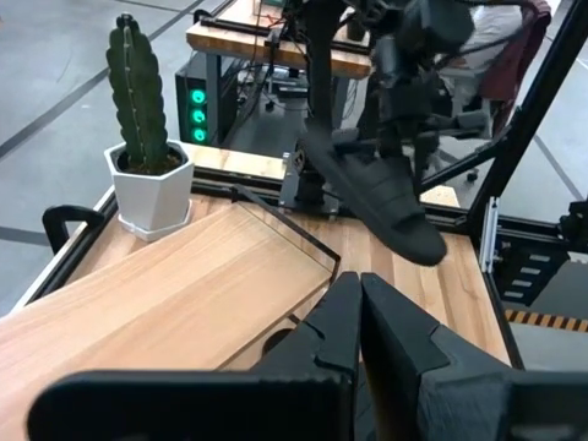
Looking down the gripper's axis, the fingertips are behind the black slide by 37.9 centimeters.
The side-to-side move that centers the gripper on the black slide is 4.0 centimeters right.
